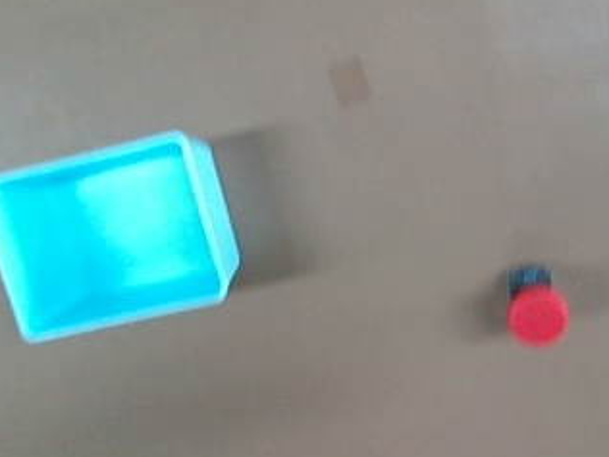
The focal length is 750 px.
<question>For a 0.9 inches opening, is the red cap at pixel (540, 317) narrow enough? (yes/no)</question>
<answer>No.</answer>
